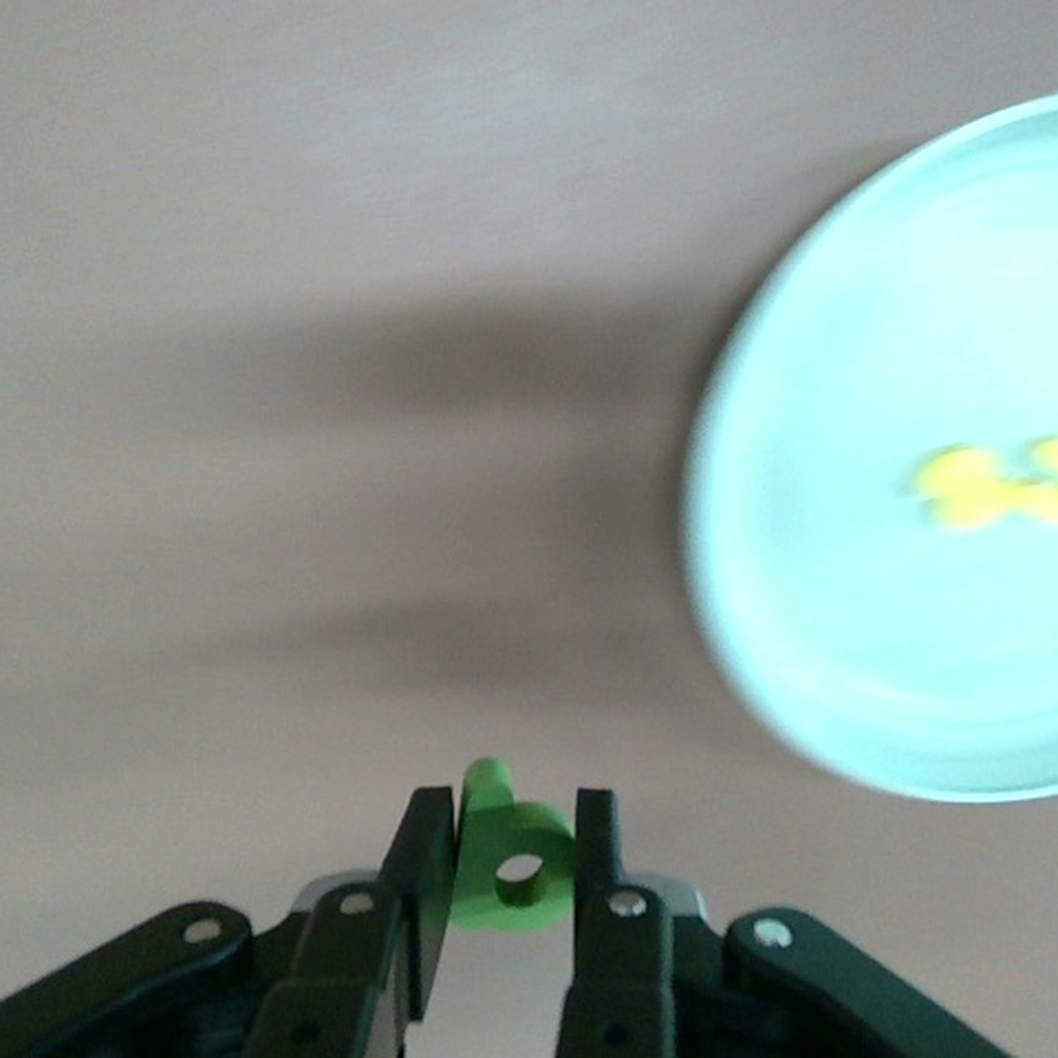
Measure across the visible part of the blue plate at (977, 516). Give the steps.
Physical size ~ 19.4 cm
Edge pixels: (978, 122), (978, 799)
Size in the image = 799 - 122 = 677 px
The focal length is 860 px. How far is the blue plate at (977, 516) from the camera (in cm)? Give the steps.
Distance from the camera = focal length * physical size / size in the image = 860 * 19.4 / 677 = 24.6 cm
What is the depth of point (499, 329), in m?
0.232
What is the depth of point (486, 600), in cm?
25.9
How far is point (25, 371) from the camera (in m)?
0.229
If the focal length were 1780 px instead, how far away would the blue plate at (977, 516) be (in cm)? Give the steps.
Distance from the camera = focal length * physical size / size in the image = 1780 * 19.4 / 677 = 51.0 cm
